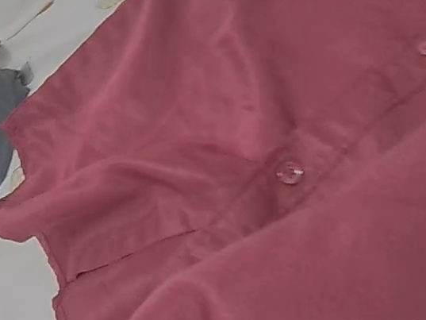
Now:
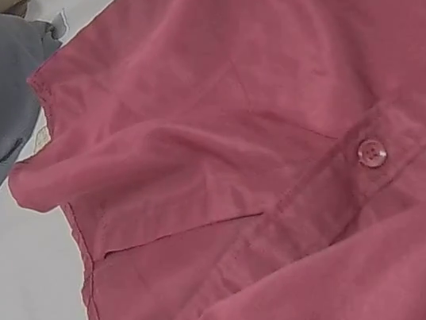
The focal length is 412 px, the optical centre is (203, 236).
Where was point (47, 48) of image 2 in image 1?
[17, 95]
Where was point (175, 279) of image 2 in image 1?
[135, 289]
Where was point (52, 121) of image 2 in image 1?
[25, 162]
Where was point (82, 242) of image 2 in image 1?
[56, 267]
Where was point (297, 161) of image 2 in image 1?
[227, 183]
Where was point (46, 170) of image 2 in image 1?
[22, 205]
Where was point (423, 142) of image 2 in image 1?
[331, 161]
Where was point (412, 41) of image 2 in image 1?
[325, 75]
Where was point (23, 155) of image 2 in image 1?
[0, 193]
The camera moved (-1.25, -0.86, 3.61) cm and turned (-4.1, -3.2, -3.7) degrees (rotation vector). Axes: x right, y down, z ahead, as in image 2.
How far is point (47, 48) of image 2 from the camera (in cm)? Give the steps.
Same point in image 1: (17, 95)
Lens distortion: too large to triangulate
Estimated depth ≈ 38.3 cm
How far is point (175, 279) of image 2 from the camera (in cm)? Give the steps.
Same point in image 1: (135, 289)
Lens distortion: small
Corrected for the turn = (135, 289) rotated by (4.1, 3.2, 3.7) degrees = (157, 255)
Disparity in y = 255 − 279 = -24 px
Pixels from centre = 255 − 236 = 19 px
Depth = (focal length × move down − pixels from centre × move ahead) / disparity = (412 × (-0.86) − 19 × 3.61) / (-24) = (-354.32 − 68.59) / (-24) = -422.91 / (-24) = 17.6 cm
